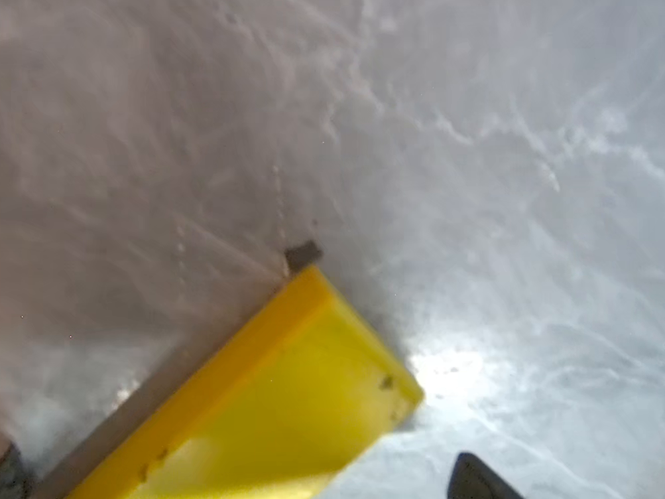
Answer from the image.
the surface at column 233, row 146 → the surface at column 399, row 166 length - 32 mm
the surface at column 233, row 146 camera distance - 77 mm
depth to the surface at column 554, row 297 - 110 mm
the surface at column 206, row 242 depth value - 81 mm
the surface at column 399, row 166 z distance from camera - 88 mm
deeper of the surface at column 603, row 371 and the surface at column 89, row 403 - the surface at column 603, row 371
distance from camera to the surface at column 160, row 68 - 69 mm
